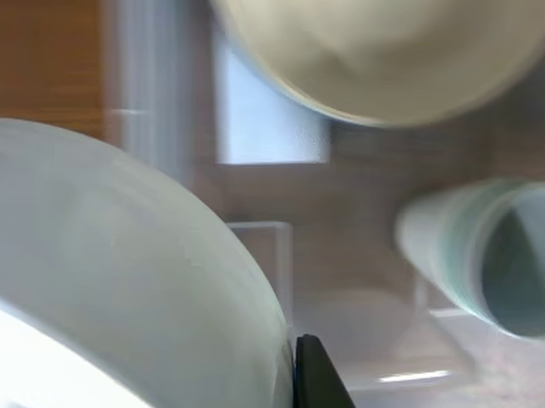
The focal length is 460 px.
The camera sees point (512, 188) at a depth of 9.0 inches.
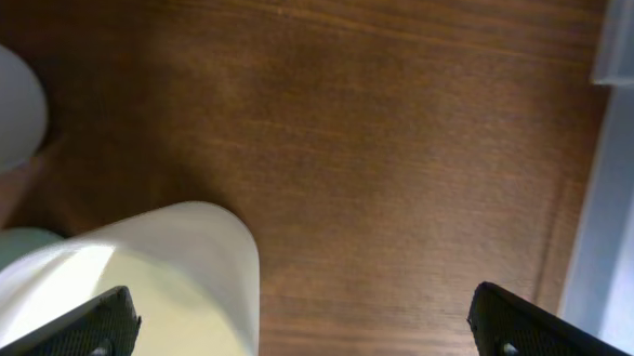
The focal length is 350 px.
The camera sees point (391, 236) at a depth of 6.7 inches.
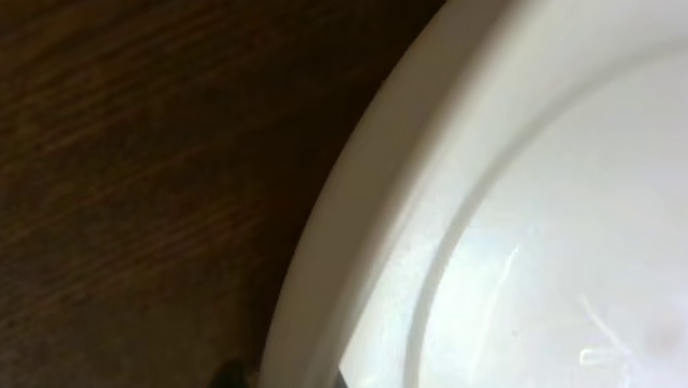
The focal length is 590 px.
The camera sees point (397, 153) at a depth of 3.6 inches.
